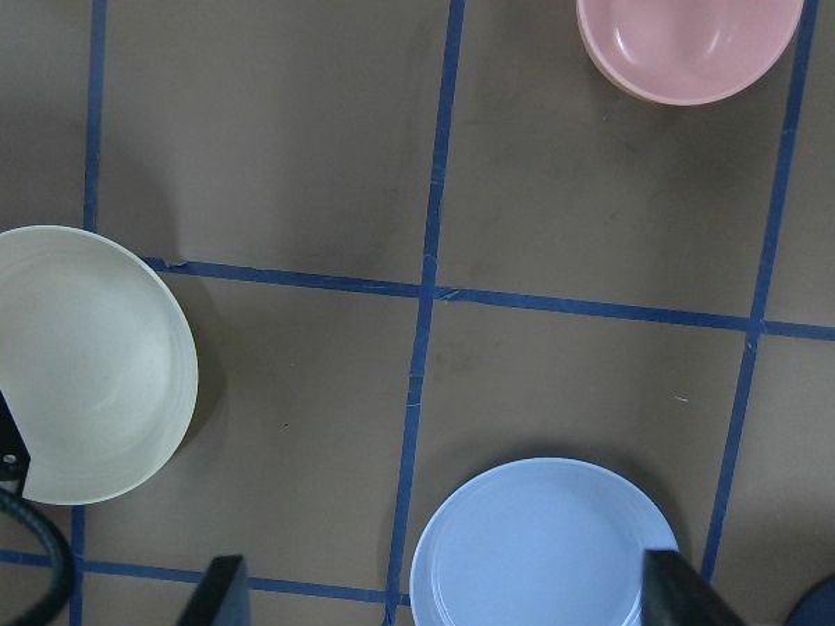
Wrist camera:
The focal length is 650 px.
- Do you know how far the fingertips are from the pink plate located at [675, 52]? Round it.
- Roughly 41cm.
